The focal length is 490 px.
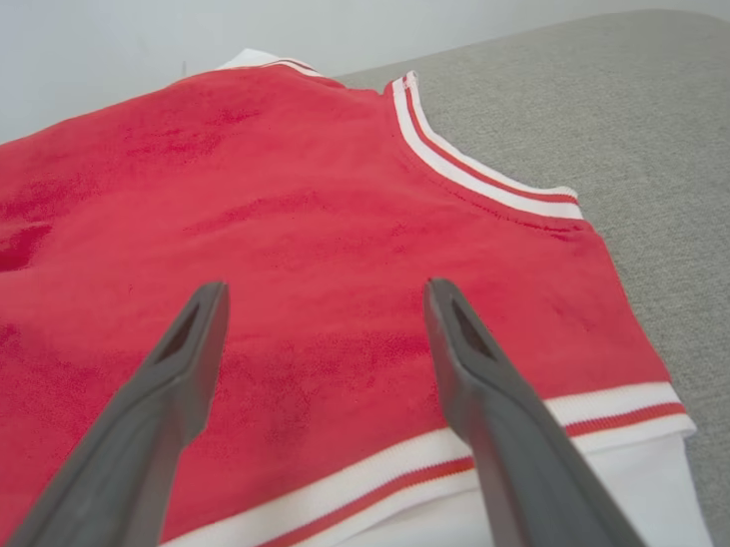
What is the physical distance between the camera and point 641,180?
8.48 inches

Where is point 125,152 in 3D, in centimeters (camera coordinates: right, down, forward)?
(-14.0, -7.1, 28.2)

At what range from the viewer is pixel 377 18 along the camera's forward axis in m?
0.525

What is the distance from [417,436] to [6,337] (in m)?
0.156

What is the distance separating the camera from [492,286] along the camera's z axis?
0.173m

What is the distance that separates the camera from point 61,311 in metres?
0.184

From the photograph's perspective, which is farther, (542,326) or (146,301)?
(146,301)

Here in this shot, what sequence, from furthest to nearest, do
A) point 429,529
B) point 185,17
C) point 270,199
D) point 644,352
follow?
point 185,17 > point 270,199 > point 644,352 > point 429,529

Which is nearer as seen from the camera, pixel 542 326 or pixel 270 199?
pixel 542 326

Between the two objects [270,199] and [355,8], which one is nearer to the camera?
[270,199]

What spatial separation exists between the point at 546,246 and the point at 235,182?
0.159 m

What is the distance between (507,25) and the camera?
54.4 cm

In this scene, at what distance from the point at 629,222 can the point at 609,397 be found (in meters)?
0.087

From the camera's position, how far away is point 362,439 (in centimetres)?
14.5

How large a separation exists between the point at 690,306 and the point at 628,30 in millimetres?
292

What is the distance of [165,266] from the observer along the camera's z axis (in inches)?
8.15

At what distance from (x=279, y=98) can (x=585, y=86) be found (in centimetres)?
18.2

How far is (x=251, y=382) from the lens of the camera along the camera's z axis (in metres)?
0.159

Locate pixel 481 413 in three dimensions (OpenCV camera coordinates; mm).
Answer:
(19, 22, 78)

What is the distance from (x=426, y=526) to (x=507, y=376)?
6.5 cm

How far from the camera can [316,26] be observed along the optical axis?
52.2 cm

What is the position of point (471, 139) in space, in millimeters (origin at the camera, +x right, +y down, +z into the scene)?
(57, -71, 262)

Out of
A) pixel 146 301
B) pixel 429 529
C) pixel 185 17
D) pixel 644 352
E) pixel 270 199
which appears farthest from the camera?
pixel 185 17
